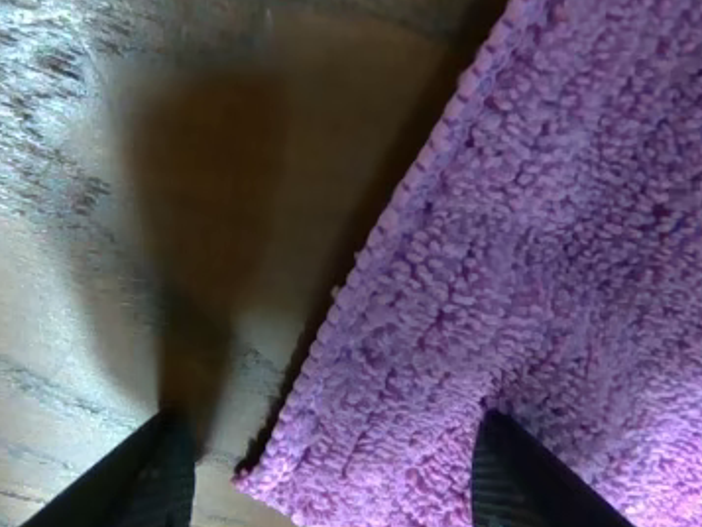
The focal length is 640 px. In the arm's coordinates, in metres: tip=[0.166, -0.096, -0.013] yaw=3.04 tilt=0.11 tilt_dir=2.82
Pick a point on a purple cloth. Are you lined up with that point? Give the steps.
Purple cloth: at (651, 274)
Going straight down, the gripper lands at: (321, 444)
Offset right in the image ≈ 0.043 m
Offset up in the image ≈ 0.029 m
Image right, in the arm's axes = (cos(yaw), sin(yaw)) = (cos(3.04), sin(3.04)) = (-0.995, 0.101)
Image up, in the arm's axes = (-sin(yaw), cos(yaw)) = (-0.101, -0.995)
Move = offset right × image right + offset up × image up = 0.043 × (-0.995, 0.101) + 0.029 × (-0.101, -0.995) = (-0.046, -0.025) m
Goal = tip + move = (0.166, -0.096) + (-0.046, -0.025) = (0.120, -0.121) m
Distance to move = √((-0.046)² + (-0.025)²) = 0.052 m
Lined up (within 0.02 m)? 0.052 ≥ 0.02, so no
